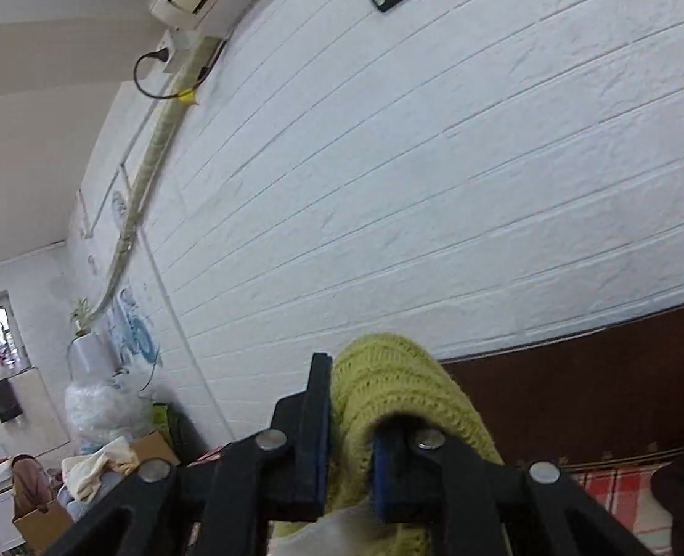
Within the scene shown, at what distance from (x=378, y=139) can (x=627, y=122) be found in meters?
0.36

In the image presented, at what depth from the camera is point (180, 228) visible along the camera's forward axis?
39.00 inches

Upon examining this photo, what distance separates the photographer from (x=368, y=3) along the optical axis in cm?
47.4

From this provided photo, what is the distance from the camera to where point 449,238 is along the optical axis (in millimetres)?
521

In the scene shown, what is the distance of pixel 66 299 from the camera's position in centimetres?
217.0

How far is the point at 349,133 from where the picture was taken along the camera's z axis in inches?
22.69

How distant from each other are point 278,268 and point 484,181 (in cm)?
45.7

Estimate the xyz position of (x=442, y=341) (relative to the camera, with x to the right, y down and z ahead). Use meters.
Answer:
(0.156, 0.099, 0.576)

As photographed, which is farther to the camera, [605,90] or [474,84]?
[474,84]

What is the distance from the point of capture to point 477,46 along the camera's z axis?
0.41 m

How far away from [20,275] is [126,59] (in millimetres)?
2157

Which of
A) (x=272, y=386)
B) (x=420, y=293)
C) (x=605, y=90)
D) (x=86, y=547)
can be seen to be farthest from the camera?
(x=272, y=386)

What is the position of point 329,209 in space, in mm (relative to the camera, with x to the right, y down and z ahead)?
(-21, -118, 647)

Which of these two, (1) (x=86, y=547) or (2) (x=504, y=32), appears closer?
(1) (x=86, y=547)

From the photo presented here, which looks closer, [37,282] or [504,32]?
[504,32]

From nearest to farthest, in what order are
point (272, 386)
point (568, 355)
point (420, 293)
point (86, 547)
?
point (86, 547) < point (568, 355) < point (420, 293) < point (272, 386)

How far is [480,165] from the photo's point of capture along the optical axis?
0.46 meters

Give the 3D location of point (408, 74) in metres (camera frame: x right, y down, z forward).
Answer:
(0.093, -0.288, 0.482)

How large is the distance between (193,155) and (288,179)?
0.34 m

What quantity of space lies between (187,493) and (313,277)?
26.02 inches

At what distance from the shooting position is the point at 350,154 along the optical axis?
1.918 ft

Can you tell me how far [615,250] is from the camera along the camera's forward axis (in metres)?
0.37

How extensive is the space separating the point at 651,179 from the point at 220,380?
3.803ft
